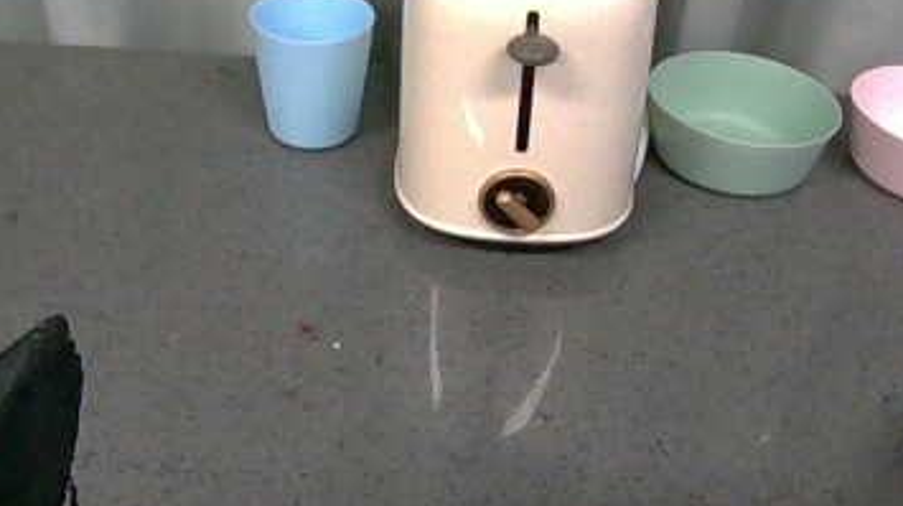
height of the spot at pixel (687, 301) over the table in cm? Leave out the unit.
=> 0.0
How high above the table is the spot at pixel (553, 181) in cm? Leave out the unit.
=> 5.8
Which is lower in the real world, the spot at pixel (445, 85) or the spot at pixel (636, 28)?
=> spot at pixel (445, 85)
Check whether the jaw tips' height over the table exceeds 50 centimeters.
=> no
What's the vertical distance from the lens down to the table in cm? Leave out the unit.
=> 34.6
